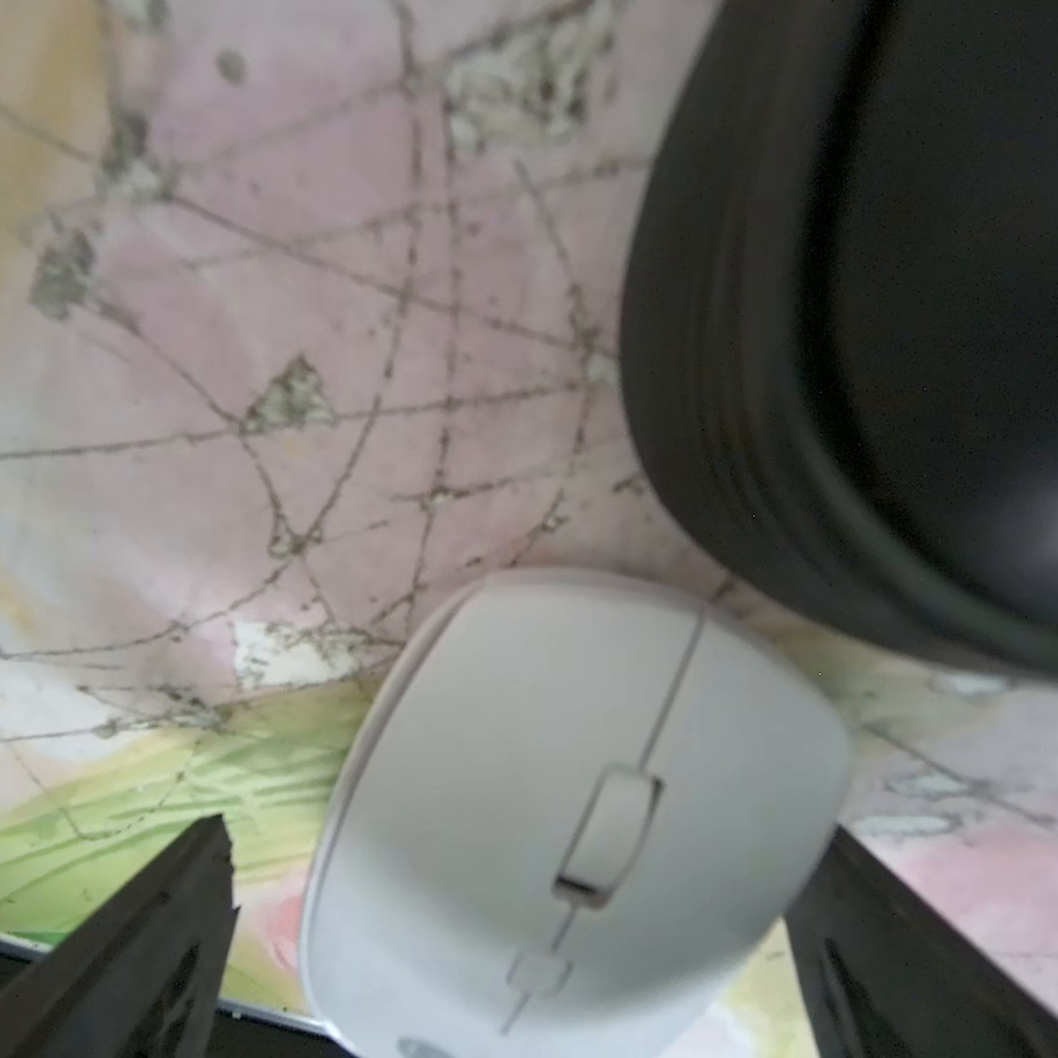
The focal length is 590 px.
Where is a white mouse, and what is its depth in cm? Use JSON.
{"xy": [589, 791], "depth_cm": 6.3}
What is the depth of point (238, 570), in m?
0.082
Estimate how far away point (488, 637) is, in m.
0.061
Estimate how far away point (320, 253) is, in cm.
5.8
